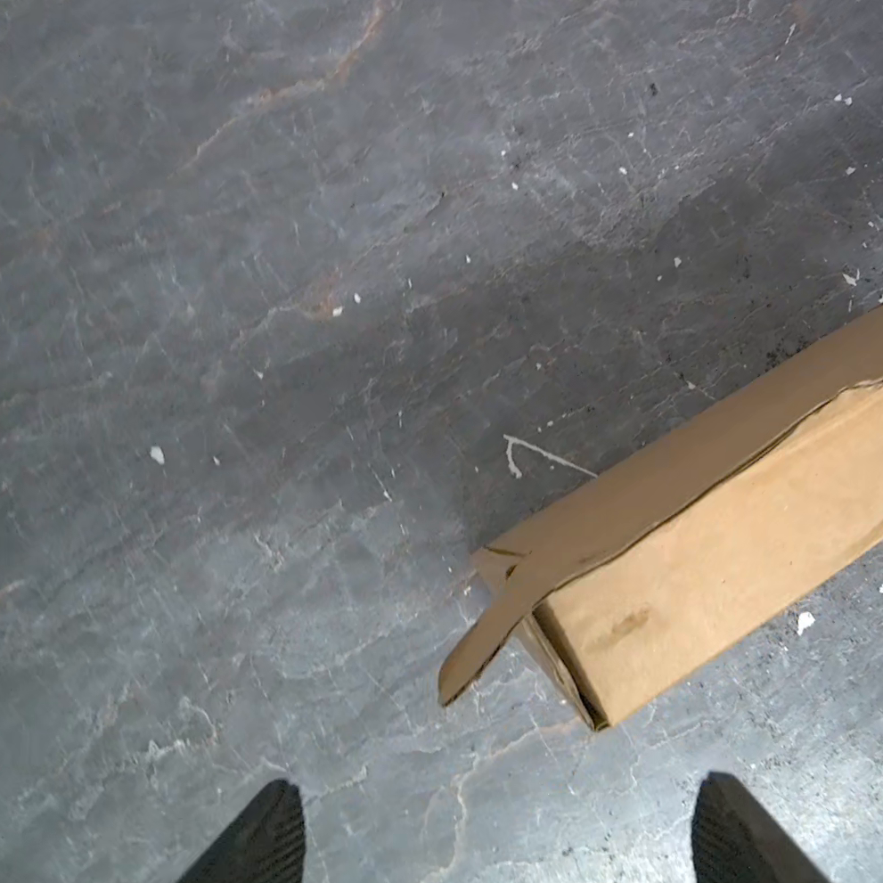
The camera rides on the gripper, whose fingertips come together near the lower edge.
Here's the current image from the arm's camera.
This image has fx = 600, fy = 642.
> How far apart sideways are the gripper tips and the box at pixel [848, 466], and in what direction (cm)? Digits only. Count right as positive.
+11.0
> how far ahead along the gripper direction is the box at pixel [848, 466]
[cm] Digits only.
10.3
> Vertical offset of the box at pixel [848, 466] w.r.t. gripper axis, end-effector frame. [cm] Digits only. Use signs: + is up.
+0.7
